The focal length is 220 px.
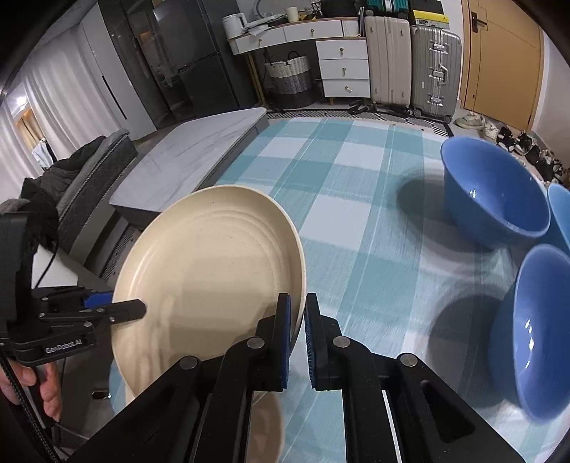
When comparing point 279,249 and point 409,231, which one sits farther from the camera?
point 409,231

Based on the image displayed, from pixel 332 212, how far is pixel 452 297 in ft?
0.59

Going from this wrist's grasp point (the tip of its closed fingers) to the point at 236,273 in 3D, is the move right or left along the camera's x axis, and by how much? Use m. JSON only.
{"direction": "left", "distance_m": 0.047}

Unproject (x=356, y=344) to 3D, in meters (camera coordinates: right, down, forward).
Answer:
(0.024, 0.038, 0.077)

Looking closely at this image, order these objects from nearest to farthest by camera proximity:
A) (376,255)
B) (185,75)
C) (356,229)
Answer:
(376,255) < (356,229) < (185,75)

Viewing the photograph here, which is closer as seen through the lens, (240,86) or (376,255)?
(376,255)

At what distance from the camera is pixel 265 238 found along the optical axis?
0.17 metres

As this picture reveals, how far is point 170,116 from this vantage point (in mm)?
1932

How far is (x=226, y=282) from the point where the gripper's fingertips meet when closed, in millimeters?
68

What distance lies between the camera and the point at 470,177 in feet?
0.74

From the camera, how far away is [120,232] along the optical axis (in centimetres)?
112.0

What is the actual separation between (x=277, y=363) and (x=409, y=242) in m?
0.22

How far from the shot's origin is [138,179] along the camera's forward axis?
68.6cm

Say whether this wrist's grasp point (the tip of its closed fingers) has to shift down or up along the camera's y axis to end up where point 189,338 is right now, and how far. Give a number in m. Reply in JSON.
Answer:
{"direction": "down", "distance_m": 0.037}

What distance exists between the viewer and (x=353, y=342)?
0.260 ft

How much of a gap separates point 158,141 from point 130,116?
1.21 meters

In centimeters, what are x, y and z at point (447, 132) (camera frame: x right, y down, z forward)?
(103.3, -77.4, 105.4)

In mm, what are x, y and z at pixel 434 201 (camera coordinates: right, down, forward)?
(198, -64, 259)

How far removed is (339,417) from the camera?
0.15 metres

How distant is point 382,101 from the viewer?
1.24 m

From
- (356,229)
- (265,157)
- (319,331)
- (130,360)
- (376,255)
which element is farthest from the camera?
(265,157)

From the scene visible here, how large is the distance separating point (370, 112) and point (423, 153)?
1308 mm

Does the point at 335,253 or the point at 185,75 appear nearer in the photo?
the point at 335,253

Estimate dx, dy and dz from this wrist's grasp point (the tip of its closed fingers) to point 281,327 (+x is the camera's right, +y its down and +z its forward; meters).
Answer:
(-0.007, -0.001, -0.037)

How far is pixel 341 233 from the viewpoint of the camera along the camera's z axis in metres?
0.26

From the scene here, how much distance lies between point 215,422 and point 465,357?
9.16 inches

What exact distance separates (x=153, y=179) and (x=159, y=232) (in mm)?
612
